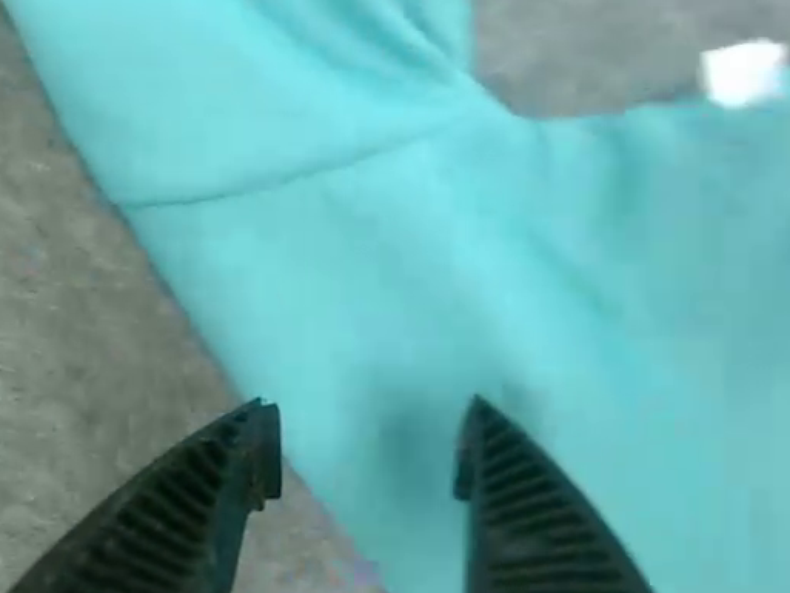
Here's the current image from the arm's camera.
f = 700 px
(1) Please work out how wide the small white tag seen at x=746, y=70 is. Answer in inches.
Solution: 0.7 in wide.
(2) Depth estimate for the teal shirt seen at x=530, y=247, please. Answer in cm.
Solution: I'd estimate 16.5 cm.
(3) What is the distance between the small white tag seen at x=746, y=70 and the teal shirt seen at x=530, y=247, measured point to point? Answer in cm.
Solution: It's about 5.5 cm.
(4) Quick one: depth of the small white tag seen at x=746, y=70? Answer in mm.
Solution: I'd estimate 145 mm.
